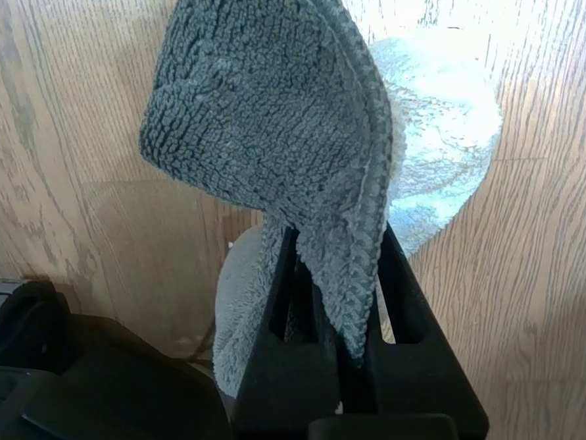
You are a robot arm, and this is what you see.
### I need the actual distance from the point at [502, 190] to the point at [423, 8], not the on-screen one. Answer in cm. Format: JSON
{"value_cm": 20.7}

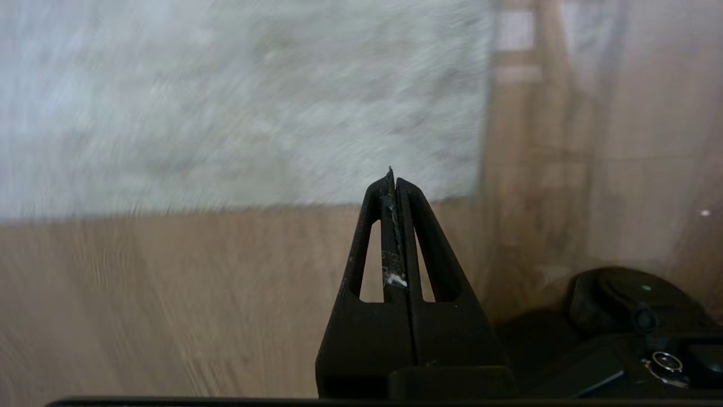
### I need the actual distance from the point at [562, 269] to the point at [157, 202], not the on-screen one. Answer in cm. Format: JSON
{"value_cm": 58.1}

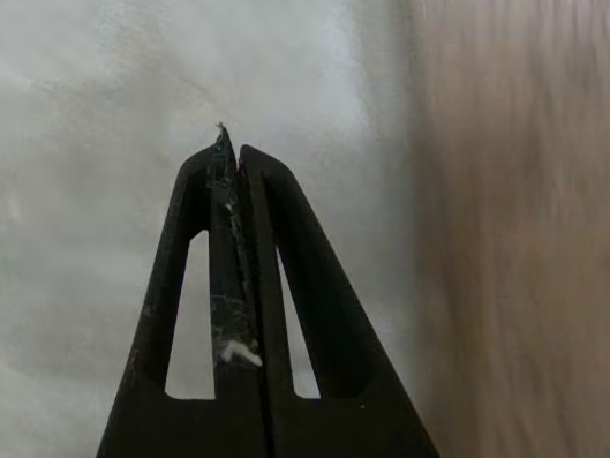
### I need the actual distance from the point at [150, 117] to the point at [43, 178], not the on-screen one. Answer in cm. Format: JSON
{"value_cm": 4.3}

